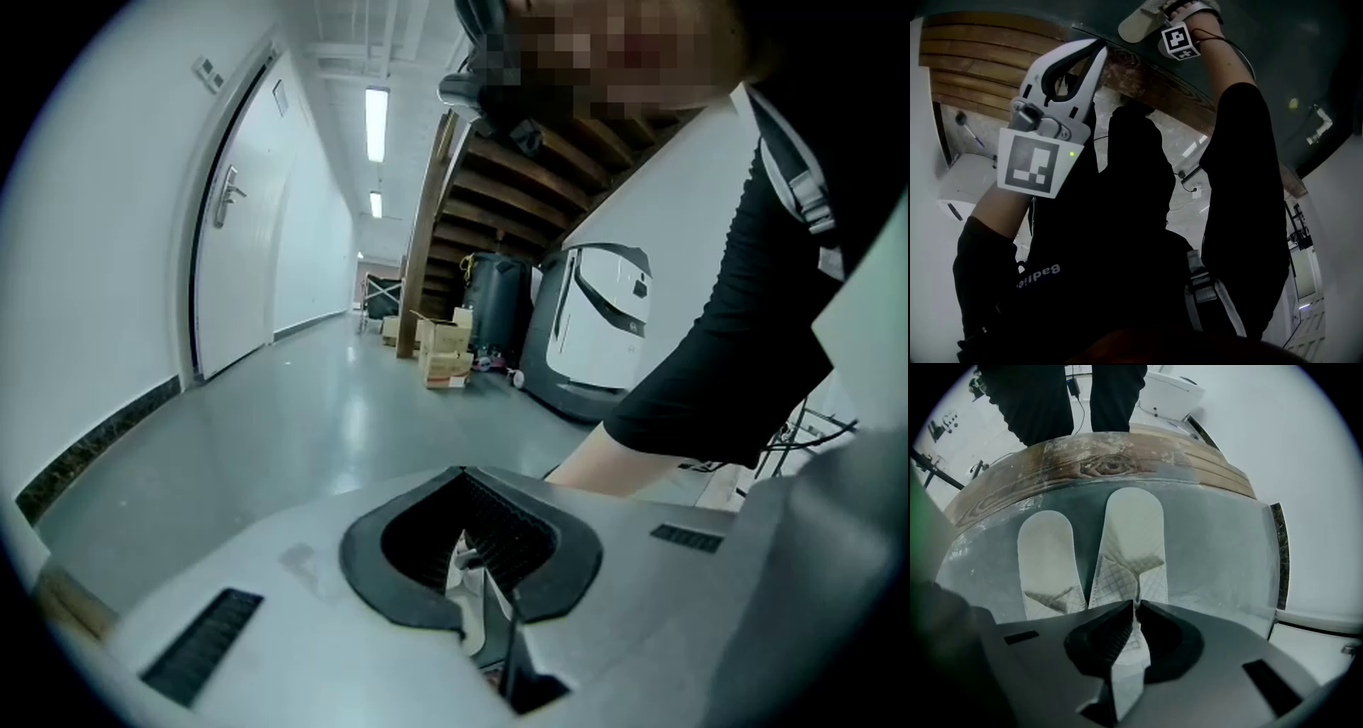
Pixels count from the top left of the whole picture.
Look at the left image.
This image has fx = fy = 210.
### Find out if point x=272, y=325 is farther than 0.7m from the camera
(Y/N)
Y

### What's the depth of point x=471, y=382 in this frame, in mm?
around 1634mm

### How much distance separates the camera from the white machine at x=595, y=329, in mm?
around 1049mm

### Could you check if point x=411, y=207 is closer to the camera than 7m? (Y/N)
Y

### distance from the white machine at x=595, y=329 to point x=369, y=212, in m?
around 4.782m

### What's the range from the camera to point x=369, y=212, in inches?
around 147.6in

